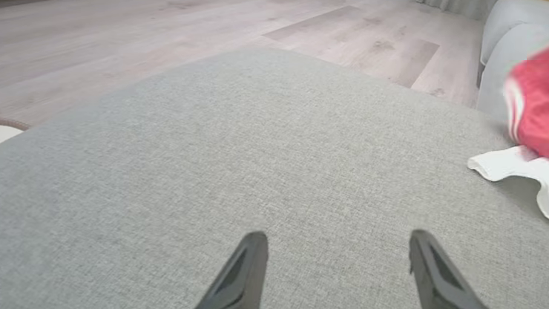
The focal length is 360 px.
Q: How far off is the surface at (324, 1) from whoever took this picture? No need to be exact. Use a full sentence.
A: The surface at (324, 1) has a depth from the camera of 9 feet.
Q: How far off is the surface at (376, 53) from whoever took this picture? No need to be exact. Use a full sentence.
A: The surface at (376, 53) has a depth from the camera of 6 feet.
Q: How far off is the surface at (335, 37) from whoever took this picture? No need to be exact. Use a full sentence.
A: The surface at (335, 37) has a depth from the camera of 6 feet.
Q: How far off is the surface at (106, 70) from whoever took this picture? No need to be exact. Use a full sentence.
A: The surface at (106, 70) has a depth from the camera of 4 feet.
Q: Find the real distance, not the image one, between the surface at (376, 53) and the surface at (14, 289). No need to be exact. Use a full sentence.
A: The estimated distance from the surface at (14, 289) to the surface at (376, 53) is 6 feet.
Q: Say how far the surface at (335, 37) is from the surface at (73, 278). No need to be exact. Use a full sentence.
A: The segment joining the surface at (335, 37) and the surface at (73, 278) has a length of 6 feet.
